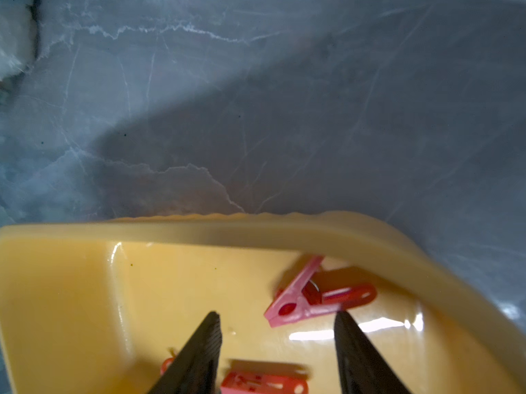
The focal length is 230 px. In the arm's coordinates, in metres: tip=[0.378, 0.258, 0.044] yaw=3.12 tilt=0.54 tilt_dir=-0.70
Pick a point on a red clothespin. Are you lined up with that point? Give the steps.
Red clothespin: at (300, 303)
Spot straight below the gripper: (291, 295)
Gap right in the picture ≈ 0.005 m
Gap up in the picture ≈ -0.003 m
Picture right, in the arm's axes = (cos(yaw), sin(yaw)) = (cos(3.12), sin(3.12)) = (-1.000, 0.022)
Picture up, in the arm's axes = (-sin(yaw), cos(yaw)) = (-0.022, -1.000)
Move = gap right × picture right + gap up × picture up = 0.005 × (-1.000, 0.022) + (-0.003) × (-0.022, -1.000) = (-0.005, 0.003) m
Goal = tip + move = (0.378, 0.258) + (-0.005, 0.003) = (0.373, 0.261) m
Length of the move = √((-0.005)² + 0.003²) = 0.006 m
Lined up (within 0.02 m)? 0.006 < 0.02, so yes
